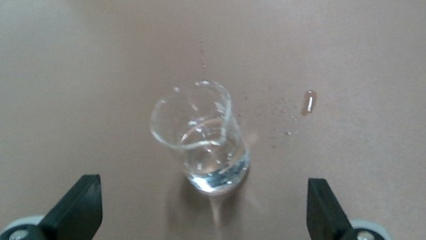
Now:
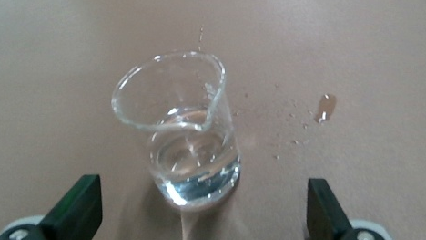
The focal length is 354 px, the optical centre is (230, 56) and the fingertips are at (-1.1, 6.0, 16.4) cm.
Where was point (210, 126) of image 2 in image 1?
[225, 140]
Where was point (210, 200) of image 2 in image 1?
[230, 185]
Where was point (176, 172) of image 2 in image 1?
[202, 170]
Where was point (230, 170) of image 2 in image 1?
[242, 161]
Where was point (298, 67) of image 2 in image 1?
[284, 68]
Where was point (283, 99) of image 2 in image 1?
[275, 98]
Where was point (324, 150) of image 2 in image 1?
[310, 137]
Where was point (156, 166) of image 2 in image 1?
[187, 167]
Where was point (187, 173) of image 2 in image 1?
[211, 171]
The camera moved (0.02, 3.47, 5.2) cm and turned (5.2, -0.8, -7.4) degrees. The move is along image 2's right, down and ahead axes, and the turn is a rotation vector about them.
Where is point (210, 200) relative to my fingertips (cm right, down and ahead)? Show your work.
Same point in image 1: (230, 185)
Lens distortion: small
Corrected for the turn = (230, 185) rotated by (-5.2, 0.8, 7.4) degrees = (216, 222)
Parallax in y = 222 - 200 = 22 px
Pixels from centre = 222 - 56 = 166 px
Depth = (focal length × move down - pixels from centre × move ahead) / parallax = (354 × 3.47 - 166 × 5.2) / 22 = (1228.38 - 863.2) / 22 = 365.18 / 22 = 16.6 cm
Right of the camera = (x - centre x) × depth / focal length = (210 - 230) × 16.6 / 354 = -0.9 cm
Down from the camera = (y - centre y) × depth / focal length = (200 - 56) × 16.6 / 354 = 6.8 cm
From the fingertips = (right, down, depth) - fingertips = (-0.9, 6.8, 16.6) - (-1.1, 6.0, 16.4) = (0.2, 0.8, 0.2) cm
Between the fingers? yes
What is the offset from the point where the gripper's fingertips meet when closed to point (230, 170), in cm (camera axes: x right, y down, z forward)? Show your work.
Same point in image 1: (242, 161)
Lens distortion: small
Corrected for the turn = (242, 161) rotated by (-5.2, 0.8, 7.4) degrees = (231, 198)
Parallax in y = 198 - 170 = 28 px
Pixels from centre = 198 - 56 = 142 px
Depth = (focal length × move down - pixels from centre × move ahead) / parallax = (354 × 3.47 - 142 × 5.2) / 28 = (1228.38 - 738.4) / 28 = 489.98 / 28 = 17.5 cm
Right of the camera = (x - centre x) × depth / focal length = (230 - 230) × 17.5 / 354 = 0.0 cm
Down from the camera = (y - centre y) × depth / focal length = (170 - 56) × 17.5 / 354 = 5.6 cm
From the fingertips = (right, down, depth) - fingertips = (0.0, 5.6, 17.5) - (-1.1, 6.0, 16.4) = (1.1, -0.4, 1.1) cm
Between the fingers? maybe
